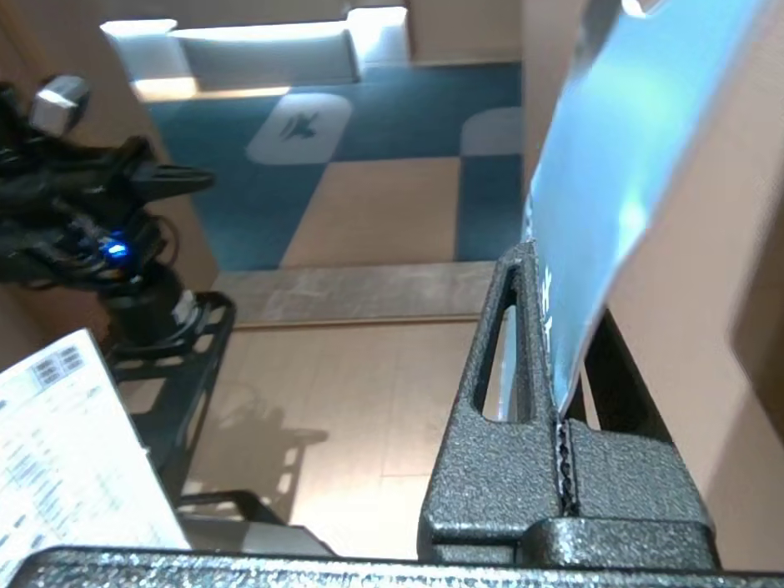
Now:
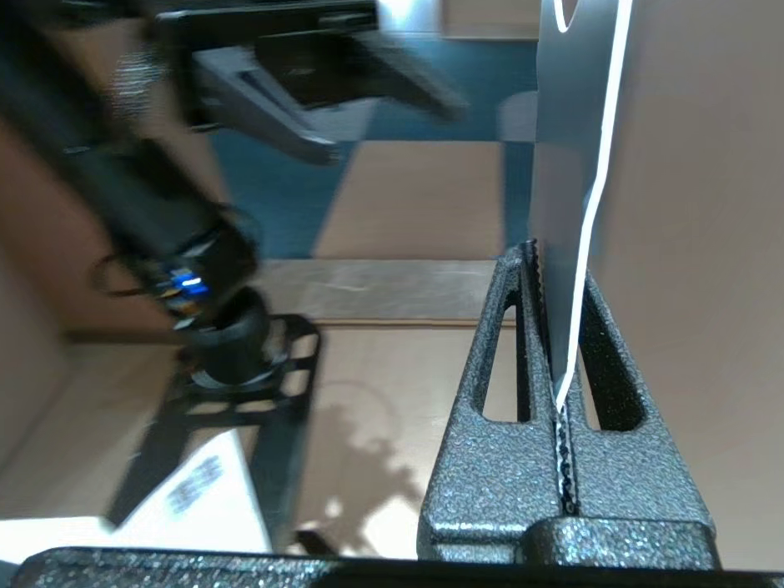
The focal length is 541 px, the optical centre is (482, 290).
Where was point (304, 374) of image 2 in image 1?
[209, 337]
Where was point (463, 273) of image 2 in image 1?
[414, 275]
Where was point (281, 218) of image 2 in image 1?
[252, 235]
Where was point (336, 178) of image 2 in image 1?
[307, 197]
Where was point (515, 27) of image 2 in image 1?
[480, 51]
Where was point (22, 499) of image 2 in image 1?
hidden
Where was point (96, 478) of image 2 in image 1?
hidden
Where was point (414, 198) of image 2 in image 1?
[375, 211]
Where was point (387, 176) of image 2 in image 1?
[352, 193]
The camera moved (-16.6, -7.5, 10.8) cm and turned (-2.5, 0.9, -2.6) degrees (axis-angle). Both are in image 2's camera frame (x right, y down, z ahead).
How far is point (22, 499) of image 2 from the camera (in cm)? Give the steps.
Same point in image 1: hidden, so can't triangulate
Estimated depth ≈ 103.5 cm
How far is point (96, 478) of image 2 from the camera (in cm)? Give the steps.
Same point in image 1: hidden, so can't triangulate
Estimated depth ≈ 105.4 cm
